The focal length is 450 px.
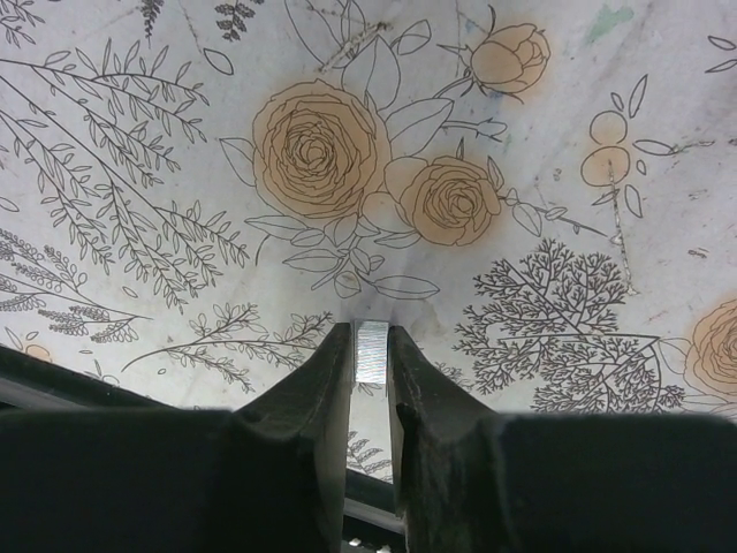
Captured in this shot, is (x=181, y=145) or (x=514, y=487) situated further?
(x=181, y=145)

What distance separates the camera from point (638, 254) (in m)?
0.131

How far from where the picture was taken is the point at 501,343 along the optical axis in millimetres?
149

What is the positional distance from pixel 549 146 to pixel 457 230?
3.4 centimetres

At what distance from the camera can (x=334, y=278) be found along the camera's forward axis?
14.6 cm

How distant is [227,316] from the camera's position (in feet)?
0.513

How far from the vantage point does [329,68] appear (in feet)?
0.392

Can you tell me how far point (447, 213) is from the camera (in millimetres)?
133

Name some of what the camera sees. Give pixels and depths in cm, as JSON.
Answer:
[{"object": "staple strip", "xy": [371, 360], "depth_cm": 15.7}]

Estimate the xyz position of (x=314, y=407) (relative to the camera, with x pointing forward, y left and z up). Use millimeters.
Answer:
(81, 10, -23)

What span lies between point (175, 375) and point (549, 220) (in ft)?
0.467

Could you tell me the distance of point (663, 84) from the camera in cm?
11.2

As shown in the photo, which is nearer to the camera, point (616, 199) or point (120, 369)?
point (616, 199)

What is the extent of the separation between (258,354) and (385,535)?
10.8 centimetres

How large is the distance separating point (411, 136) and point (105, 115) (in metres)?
0.090

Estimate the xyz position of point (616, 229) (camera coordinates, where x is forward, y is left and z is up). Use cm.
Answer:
(12.9, -7.0, 1.5)

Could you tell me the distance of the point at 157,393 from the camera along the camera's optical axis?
17.5 cm
